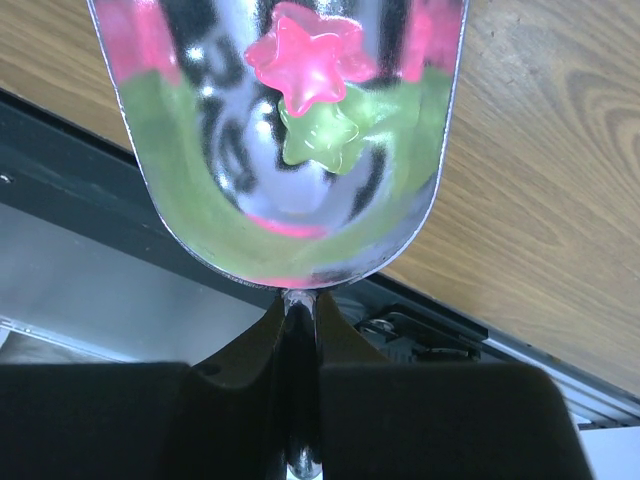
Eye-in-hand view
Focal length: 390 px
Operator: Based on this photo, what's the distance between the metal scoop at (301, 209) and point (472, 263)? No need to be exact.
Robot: about 224mm
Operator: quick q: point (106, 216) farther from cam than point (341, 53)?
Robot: yes
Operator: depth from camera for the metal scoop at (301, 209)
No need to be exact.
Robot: about 101mm
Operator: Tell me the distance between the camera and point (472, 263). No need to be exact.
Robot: about 291mm
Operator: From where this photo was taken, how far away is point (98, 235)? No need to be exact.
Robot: about 345mm
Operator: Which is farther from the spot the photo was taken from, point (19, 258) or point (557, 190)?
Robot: point (19, 258)
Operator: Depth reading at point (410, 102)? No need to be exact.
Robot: about 95mm
